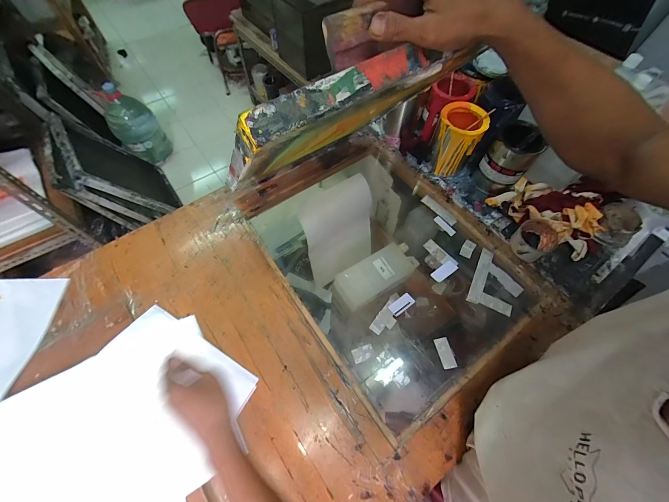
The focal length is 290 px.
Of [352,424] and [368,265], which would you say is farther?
[368,265]

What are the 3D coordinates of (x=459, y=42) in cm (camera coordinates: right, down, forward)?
(12.4, -20.7, 28.5)

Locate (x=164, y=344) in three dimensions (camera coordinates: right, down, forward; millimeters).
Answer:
(-320, 177, 541)

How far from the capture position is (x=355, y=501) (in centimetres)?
44.2

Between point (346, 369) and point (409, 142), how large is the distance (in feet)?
2.051

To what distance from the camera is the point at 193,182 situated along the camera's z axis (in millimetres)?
1777

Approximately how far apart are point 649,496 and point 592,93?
1.191 feet

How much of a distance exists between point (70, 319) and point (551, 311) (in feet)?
3.175

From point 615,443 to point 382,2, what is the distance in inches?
16.53

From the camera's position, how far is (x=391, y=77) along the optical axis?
0.281 metres

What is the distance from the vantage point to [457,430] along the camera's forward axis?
0.490 metres

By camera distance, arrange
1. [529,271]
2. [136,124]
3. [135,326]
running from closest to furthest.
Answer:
[135,326] < [529,271] < [136,124]

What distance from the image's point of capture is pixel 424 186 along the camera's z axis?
2.430 ft

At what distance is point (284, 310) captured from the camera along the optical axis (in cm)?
58.3

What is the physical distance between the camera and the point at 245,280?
2.024 ft

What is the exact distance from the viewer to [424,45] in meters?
0.283

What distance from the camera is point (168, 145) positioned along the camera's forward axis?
1.677 meters

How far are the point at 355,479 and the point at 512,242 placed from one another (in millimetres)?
579

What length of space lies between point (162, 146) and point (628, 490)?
2.028 m

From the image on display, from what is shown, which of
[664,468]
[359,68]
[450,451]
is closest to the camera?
[664,468]

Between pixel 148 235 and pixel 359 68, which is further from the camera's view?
pixel 148 235

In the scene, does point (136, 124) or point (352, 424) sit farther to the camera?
point (136, 124)

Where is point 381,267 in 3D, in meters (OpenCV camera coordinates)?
(0.117, 0.043, 0.717)
